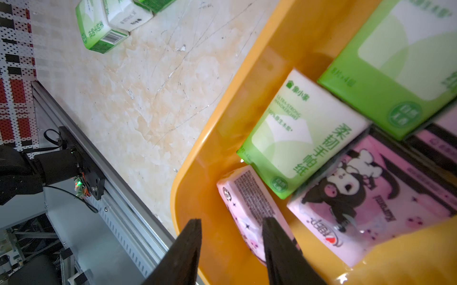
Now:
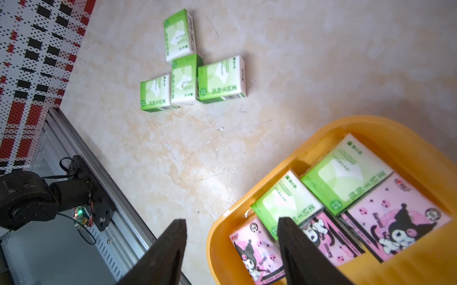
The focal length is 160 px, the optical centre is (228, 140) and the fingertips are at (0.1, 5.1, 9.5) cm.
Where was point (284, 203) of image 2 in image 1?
[287, 134]
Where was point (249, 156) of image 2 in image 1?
[224, 80]
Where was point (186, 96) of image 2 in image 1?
[120, 2]
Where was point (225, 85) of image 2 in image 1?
out of view
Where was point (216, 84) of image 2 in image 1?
out of view
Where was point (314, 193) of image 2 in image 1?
[348, 102]
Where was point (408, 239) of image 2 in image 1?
out of view
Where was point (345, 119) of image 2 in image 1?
out of view
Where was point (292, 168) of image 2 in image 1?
[299, 68]
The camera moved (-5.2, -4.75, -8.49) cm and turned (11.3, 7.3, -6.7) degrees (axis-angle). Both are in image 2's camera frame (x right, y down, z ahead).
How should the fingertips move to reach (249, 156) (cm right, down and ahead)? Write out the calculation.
Match in image 1: (224, 80)
Lens distortion: small, but non-square pixels can throw off triangulation
Estimated depth ≈ 24.9 cm
Right of the camera ≈ 3.3 cm
Down from the camera ≈ 2.2 cm
Offset = (right, down, depth) − fingertips = (3.3, 2.2, 24.9) − (0.1, 5.1, 9.5) = (3.2, -2.9, 15.4) cm
Between the fingers? no
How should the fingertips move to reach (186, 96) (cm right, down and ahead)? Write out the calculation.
Match in image 1: (120, 2)
Lens distortion: small
Without the rotation = (120, 2) rotated by (-11.3, -7.3, 6.7) degrees = (121, 30)
Parallax in y = 30 − 96 = -66 px
Pixels from centre = 30 − 140 = -110 px
Depth = (focal length × move down − pixels from centre × move ahead) / parallax = (160 × (-4.75) − (-110) × (-8.49)) / (-66) = (-760 − 933.9) / (-66) = -1693.9 / (-66) = 25.7 cm
Right of the camera ≈ -6.7 cm
Down from the camera ≈ -6.6 cm
Offset = (right, down, depth) − fingertips = (-6.7, -6.6, 25.7) − (0.1, 5.1, 9.5) = (-6.8, -11.7, 16.2) cm
Between the fingers? no
